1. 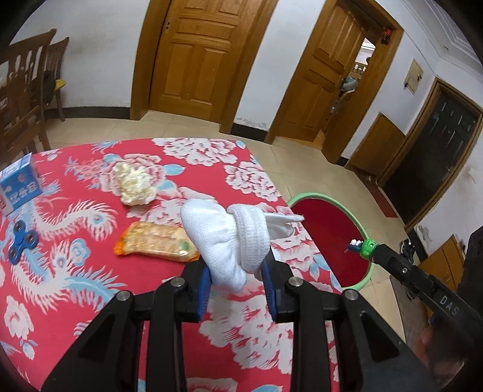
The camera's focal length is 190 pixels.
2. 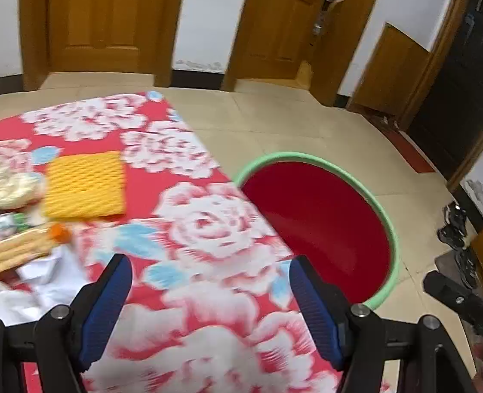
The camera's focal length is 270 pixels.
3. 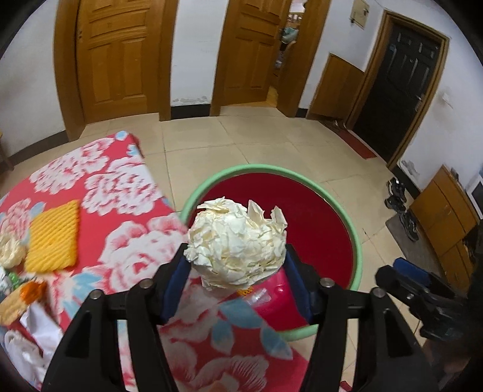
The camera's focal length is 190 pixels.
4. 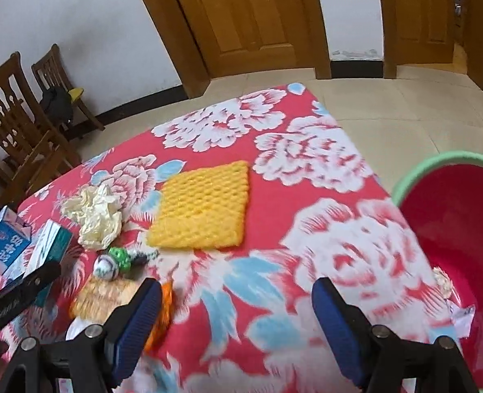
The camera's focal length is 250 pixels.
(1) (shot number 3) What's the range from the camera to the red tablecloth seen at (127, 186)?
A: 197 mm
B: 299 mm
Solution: A: 197 mm
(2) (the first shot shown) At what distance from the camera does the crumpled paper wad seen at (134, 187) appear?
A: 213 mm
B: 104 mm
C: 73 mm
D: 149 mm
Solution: A: 213 mm
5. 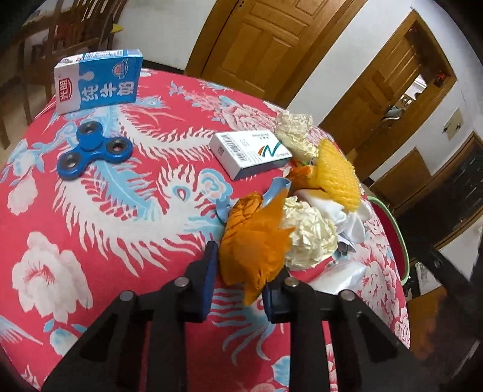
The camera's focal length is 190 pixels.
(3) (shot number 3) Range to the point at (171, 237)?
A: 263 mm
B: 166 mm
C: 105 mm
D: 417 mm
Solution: B: 166 mm
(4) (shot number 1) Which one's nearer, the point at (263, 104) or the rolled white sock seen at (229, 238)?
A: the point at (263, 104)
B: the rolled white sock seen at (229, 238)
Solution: B: the rolled white sock seen at (229, 238)
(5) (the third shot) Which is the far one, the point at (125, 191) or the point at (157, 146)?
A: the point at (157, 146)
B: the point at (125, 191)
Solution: A: the point at (157, 146)
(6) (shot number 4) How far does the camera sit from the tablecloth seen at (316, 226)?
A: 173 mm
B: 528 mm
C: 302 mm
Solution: A: 173 mm
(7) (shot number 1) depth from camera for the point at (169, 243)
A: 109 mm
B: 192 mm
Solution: B: 192 mm
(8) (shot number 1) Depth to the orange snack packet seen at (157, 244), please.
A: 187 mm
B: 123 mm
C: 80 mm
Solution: A: 187 mm
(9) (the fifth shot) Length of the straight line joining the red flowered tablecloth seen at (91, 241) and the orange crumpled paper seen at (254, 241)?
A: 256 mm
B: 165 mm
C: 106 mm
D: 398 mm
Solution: C: 106 mm
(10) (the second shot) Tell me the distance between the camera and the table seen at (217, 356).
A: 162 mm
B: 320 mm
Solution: A: 162 mm
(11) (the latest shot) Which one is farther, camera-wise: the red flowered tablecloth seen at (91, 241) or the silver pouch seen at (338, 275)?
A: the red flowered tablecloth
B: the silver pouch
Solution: B: the silver pouch
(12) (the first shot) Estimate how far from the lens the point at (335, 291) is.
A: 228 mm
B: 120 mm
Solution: A: 228 mm
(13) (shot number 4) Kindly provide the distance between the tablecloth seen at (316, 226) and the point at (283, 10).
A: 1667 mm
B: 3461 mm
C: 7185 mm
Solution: A: 1667 mm
